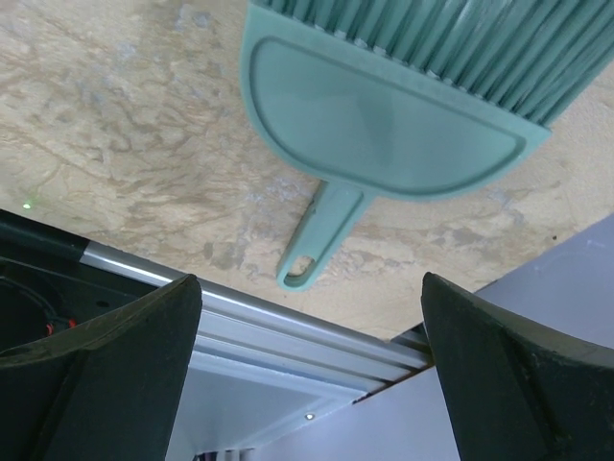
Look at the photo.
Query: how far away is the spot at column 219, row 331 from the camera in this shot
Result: Depth: 9.8 inches.
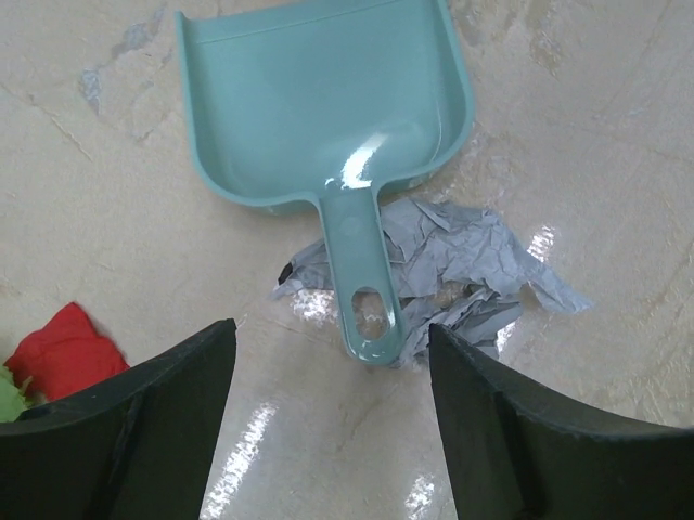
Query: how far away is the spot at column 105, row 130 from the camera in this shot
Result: Depth: 9.3 inches.
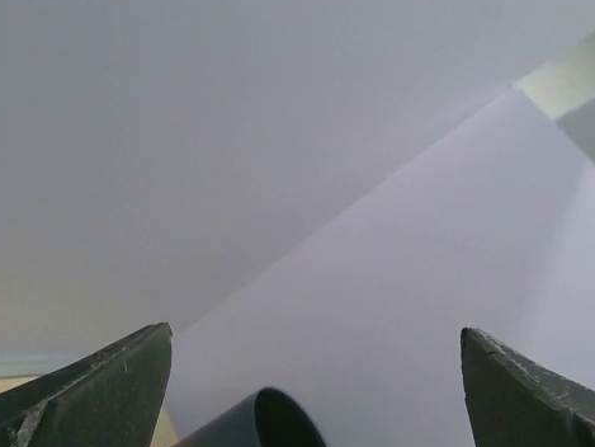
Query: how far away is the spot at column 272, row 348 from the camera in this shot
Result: Depth: 38.8 inches.
